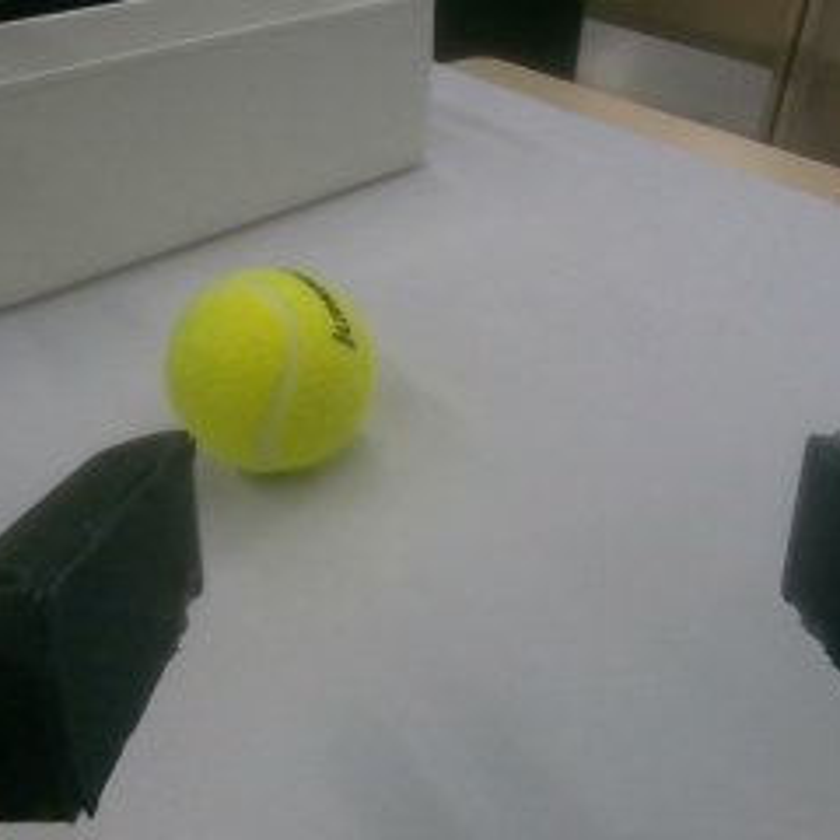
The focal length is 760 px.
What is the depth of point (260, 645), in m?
0.21
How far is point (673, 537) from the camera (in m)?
0.24
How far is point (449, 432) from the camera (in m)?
0.28
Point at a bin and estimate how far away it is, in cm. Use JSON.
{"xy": [155, 134], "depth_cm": 34.2}
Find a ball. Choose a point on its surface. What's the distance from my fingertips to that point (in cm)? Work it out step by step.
Where the fingertips would meet: at (482, 463), depth ≈ 11.2 cm
Ball: at (271, 369), depth ≈ 22.2 cm
Forward = object depth - fingertip depth = 22.2 - 11.2 = 11.0 cm
Right of the fingertips ≈ -5.3 cm
Down from the fingertips ≈ -2.1 cm
Straight-line distance = √(forward² + right² + down²) = √(11.0² + (-5.3)² + (-2.1)²) = 12.4 cm
